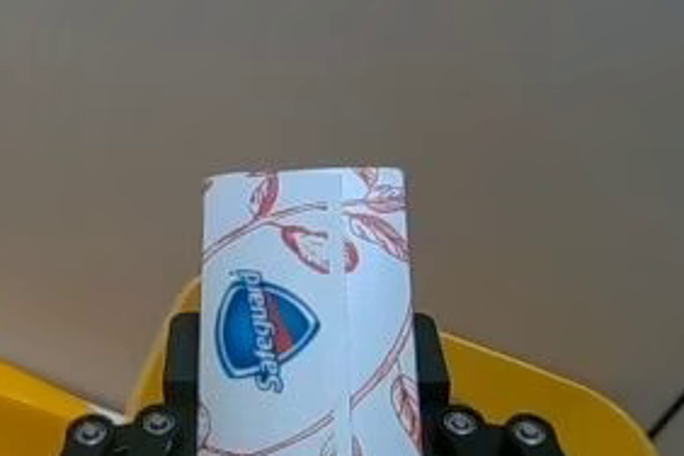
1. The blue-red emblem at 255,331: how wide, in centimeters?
1.4 cm
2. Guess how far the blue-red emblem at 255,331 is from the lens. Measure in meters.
0.150 m
